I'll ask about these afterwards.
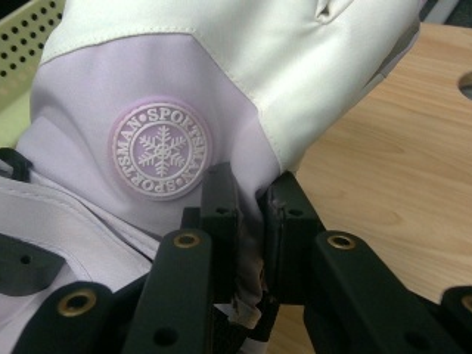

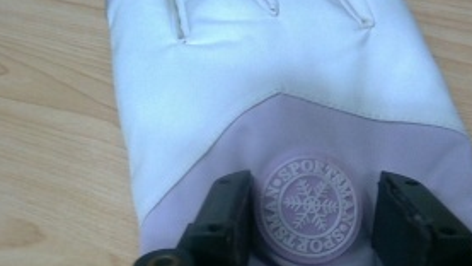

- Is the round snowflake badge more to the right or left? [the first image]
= left
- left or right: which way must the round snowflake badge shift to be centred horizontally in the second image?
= left
